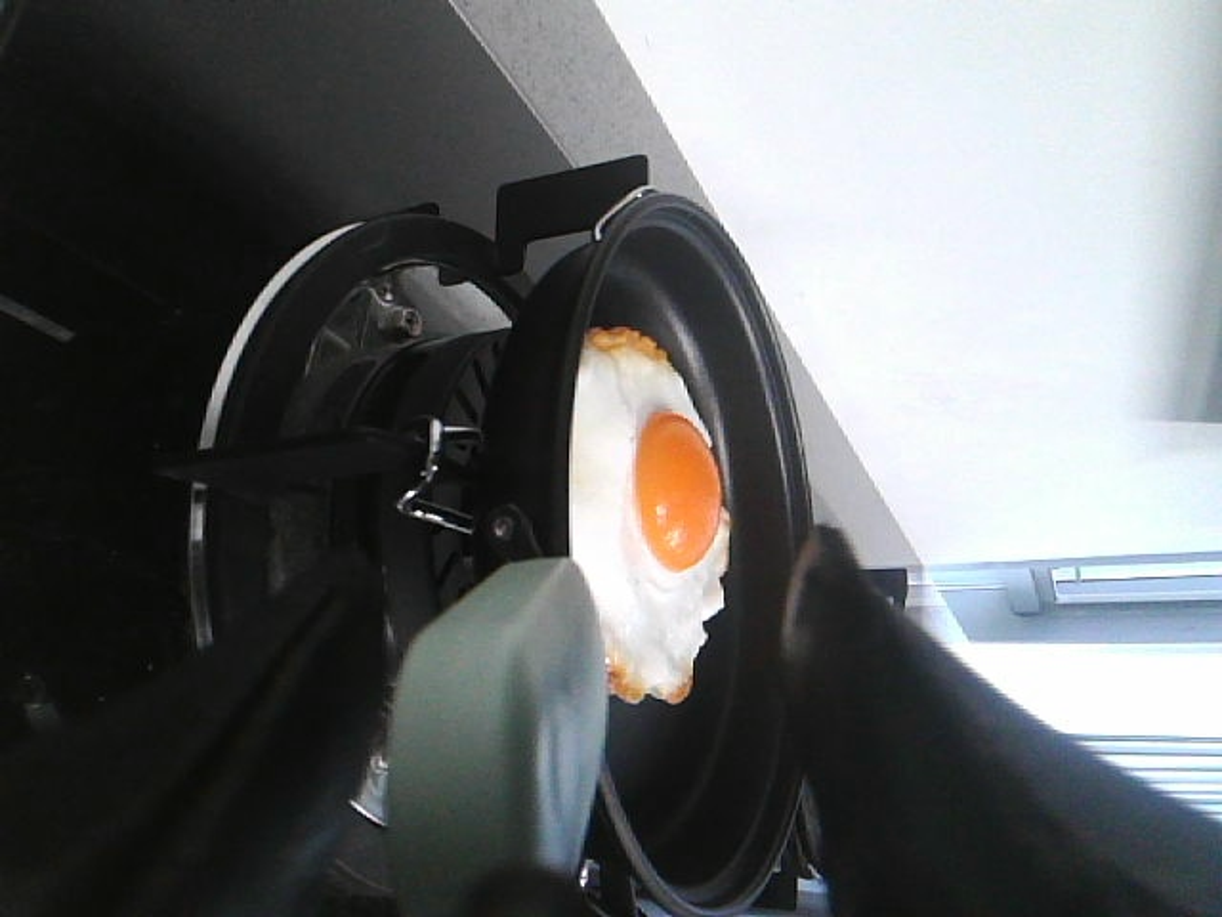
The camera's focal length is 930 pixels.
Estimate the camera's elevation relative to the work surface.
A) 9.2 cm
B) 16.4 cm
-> B) 16.4 cm
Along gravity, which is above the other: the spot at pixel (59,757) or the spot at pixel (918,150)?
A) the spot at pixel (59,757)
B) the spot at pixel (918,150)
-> B) the spot at pixel (918,150)
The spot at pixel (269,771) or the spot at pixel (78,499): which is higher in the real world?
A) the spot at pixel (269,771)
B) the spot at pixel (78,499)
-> A) the spot at pixel (269,771)
